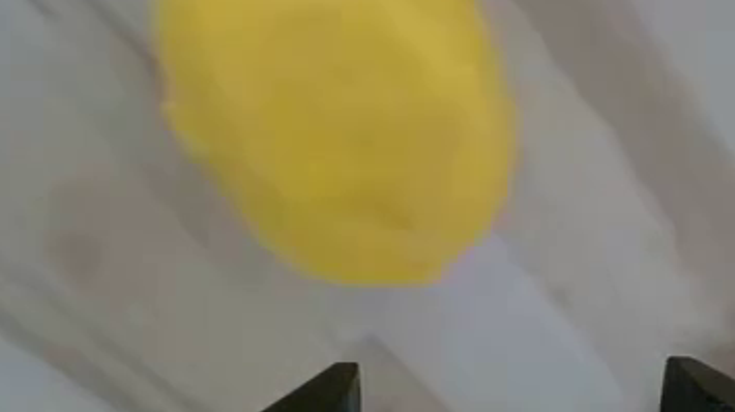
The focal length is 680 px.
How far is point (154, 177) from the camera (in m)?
0.165
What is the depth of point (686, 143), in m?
0.202
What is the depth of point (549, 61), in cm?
18.3
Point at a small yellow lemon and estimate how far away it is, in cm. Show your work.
Pixel: (332, 90)
Edges: (164, 92), (508, 92)
Span in pixels = 508 - 164 = 344 px
Physical span ~ 8.6 cm
Depth = focal length * physical span / span in pixels = 680 * 8.6 / 344 = 17.0 cm
